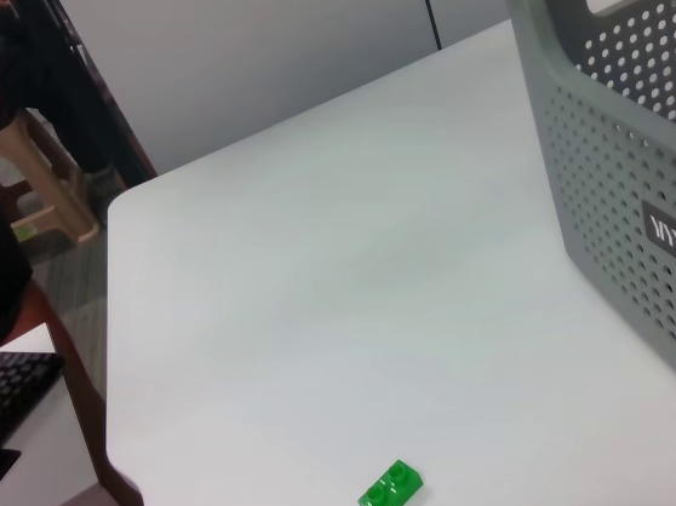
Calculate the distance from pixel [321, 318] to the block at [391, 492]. Close to 16.6 centimeters.
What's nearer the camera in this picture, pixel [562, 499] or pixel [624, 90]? Pixel [562, 499] sits closer.
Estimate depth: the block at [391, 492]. About 37.4 centimeters from the camera.
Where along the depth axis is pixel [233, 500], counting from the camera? About 42.0 centimeters.
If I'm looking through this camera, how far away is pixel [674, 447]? The depth is 35.0 centimeters.
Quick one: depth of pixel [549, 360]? Maybe 41.7 centimeters.
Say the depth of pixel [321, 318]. 51.5 centimeters or so.
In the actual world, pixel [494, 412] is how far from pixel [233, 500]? ~15.7 centimeters
